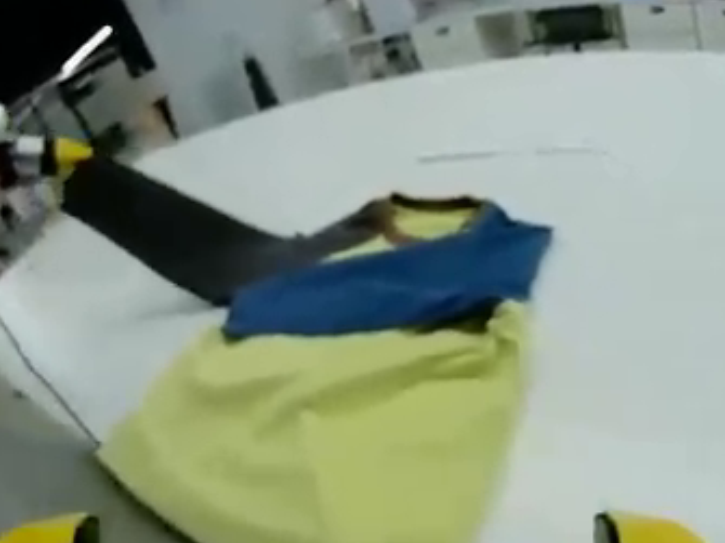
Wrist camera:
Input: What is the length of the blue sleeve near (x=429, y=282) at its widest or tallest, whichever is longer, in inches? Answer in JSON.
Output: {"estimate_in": 13}
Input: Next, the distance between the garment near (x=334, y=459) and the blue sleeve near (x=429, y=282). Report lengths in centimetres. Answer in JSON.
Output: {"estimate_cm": 19}
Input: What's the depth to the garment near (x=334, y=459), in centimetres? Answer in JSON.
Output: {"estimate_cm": 32}
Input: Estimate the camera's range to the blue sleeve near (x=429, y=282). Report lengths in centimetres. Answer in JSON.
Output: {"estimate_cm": 42}
